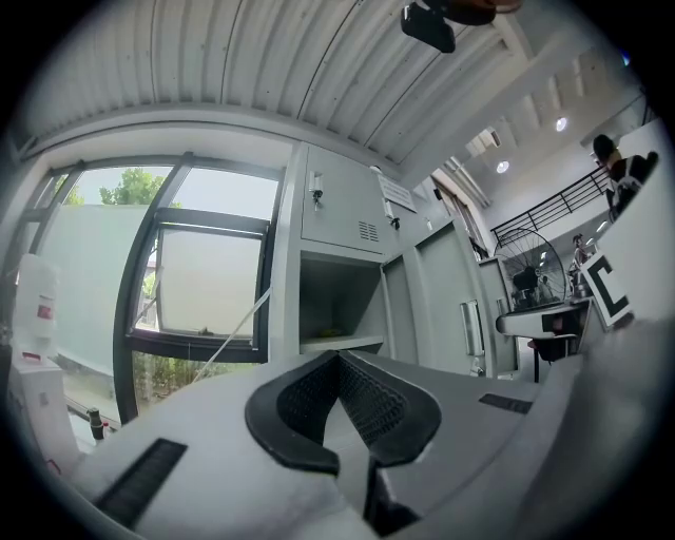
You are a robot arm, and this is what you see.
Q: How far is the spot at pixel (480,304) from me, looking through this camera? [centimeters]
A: 19.6 cm
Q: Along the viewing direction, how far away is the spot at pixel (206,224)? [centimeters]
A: 92.4 cm
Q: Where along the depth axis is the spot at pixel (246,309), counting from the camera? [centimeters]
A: 101.5 cm
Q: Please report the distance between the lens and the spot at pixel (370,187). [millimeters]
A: 584 mm
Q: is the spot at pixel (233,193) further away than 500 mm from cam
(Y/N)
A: Y
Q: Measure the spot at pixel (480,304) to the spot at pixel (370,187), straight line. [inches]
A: 21.8 in
